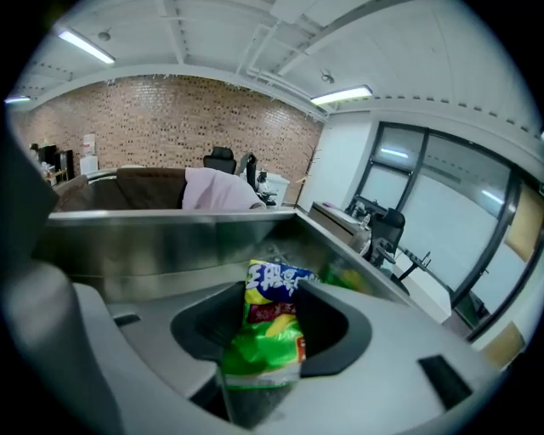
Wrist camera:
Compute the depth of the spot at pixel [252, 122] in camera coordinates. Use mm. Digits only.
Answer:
2468
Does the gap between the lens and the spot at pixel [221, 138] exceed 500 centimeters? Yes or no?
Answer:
no
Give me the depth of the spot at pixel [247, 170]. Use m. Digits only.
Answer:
2.137
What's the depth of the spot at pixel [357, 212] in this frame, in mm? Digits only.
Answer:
2429
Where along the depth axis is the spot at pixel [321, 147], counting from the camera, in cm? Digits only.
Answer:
291.8
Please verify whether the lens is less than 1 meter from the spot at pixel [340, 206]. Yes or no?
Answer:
no
